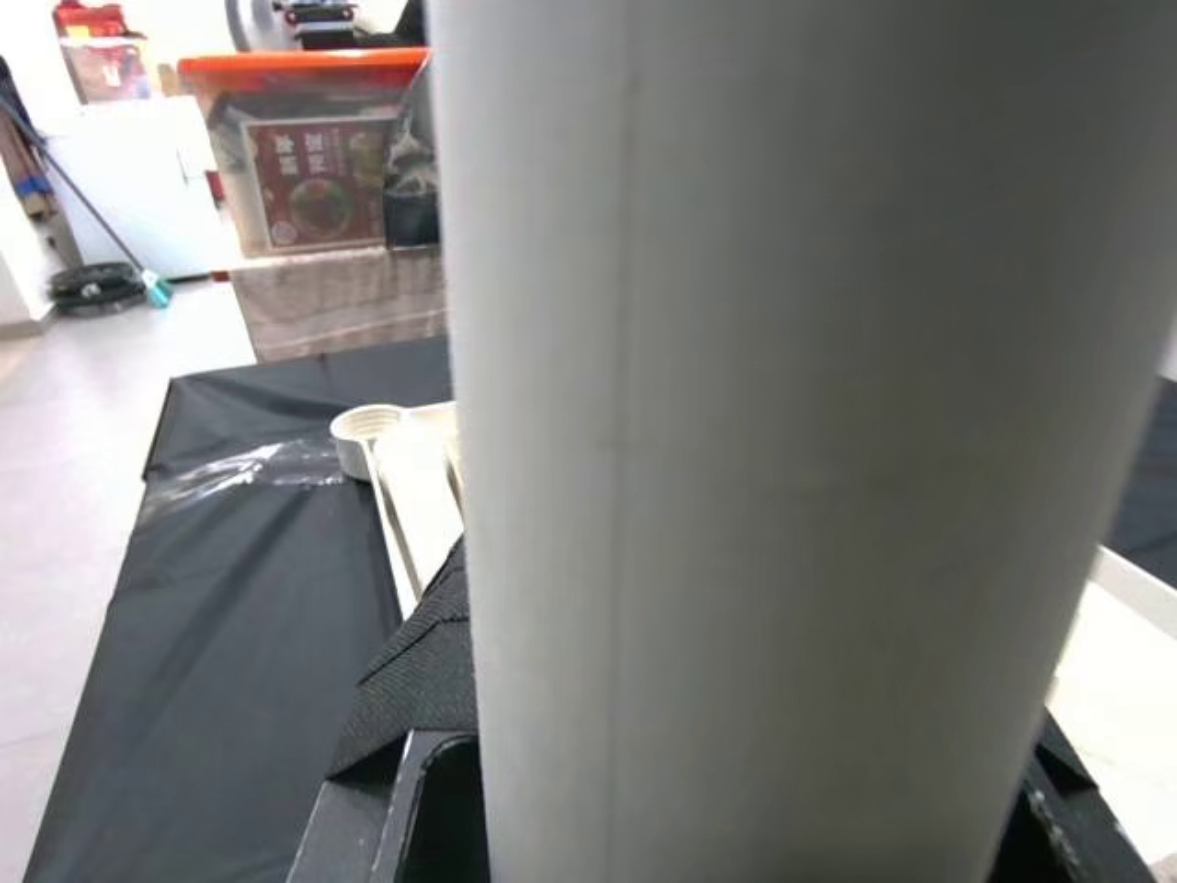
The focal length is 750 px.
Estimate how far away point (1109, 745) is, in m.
0.312
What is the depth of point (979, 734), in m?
0.054
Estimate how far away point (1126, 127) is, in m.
0.037
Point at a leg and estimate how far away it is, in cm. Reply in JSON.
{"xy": [736, 462], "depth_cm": 4.4}
